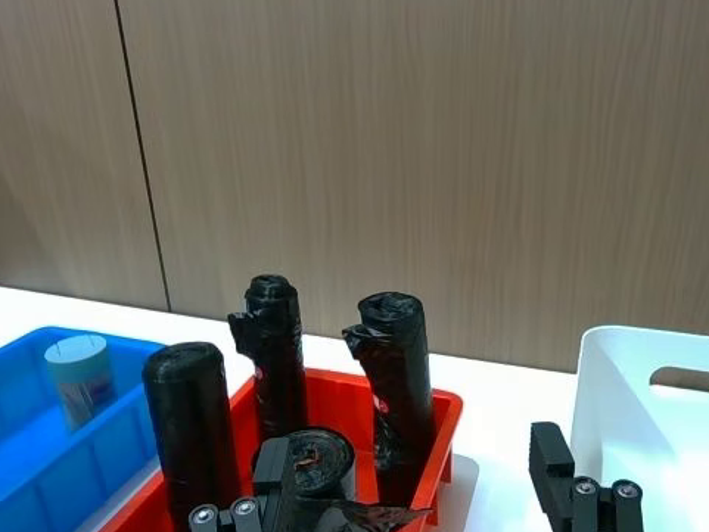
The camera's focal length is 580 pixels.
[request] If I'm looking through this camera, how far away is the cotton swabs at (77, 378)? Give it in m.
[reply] ~0.506 metres
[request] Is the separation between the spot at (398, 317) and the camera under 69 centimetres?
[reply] yes
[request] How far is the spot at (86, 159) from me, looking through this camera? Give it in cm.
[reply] ~73.9 centimetres
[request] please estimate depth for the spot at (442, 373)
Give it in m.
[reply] ~0.617 metres
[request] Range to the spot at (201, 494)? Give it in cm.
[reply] ~35.0 centimetres
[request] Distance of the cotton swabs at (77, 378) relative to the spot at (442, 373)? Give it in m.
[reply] ~0.347 metres
